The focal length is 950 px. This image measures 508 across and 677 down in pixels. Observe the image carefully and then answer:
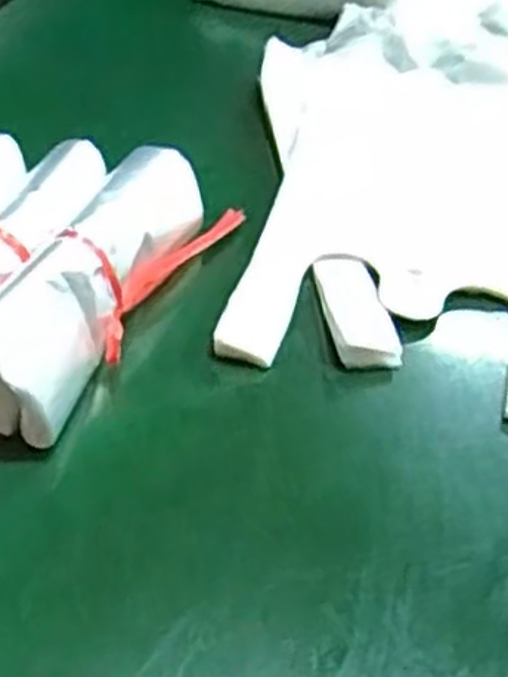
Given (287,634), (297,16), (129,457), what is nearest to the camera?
(287,634)

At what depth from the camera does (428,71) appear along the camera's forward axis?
26.82 inches

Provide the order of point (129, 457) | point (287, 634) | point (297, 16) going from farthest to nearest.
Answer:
point (297, 16) > point (129, 457) > point (287, 634)

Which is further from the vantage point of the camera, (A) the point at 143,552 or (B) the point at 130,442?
(B) the point at 130,442

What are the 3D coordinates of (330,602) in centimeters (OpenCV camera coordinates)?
(3.3, 11.5, 40.8)

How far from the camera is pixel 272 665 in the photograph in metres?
0.383

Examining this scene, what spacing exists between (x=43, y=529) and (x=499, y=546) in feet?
0.694

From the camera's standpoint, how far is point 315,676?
38.0 cm

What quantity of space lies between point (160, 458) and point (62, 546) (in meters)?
0.068

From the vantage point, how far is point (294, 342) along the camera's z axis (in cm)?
53.6

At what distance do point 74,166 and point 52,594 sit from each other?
10.26 inches

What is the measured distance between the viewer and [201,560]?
1.376 ft

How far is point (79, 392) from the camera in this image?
1.612ft

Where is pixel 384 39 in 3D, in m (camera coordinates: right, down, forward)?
(0.088, -0.203, 0.684)

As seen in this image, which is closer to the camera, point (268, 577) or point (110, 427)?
point (268, 577)

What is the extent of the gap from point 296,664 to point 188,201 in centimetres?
29.3

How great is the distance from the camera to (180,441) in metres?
0.476

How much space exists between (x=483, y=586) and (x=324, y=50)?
0.416 metres

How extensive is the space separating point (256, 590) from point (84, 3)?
0.609m

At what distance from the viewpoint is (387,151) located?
641 millimetres

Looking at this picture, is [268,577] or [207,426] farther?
[207,426]

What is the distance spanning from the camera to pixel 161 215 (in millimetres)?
556

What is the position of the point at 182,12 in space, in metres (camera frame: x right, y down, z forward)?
(-0.063, -0.277, 0.845)
